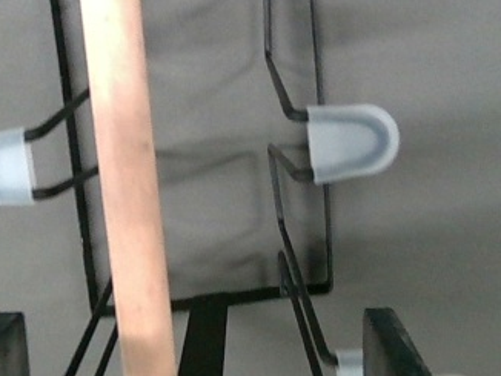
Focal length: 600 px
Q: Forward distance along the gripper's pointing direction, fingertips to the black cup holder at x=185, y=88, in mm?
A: 151
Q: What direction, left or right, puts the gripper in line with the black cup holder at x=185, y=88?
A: left
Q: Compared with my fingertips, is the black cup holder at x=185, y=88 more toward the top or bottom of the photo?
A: top
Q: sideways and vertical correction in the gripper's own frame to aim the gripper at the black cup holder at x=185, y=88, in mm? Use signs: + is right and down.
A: -16, -69
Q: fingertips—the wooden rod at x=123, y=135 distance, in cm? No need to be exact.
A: 7
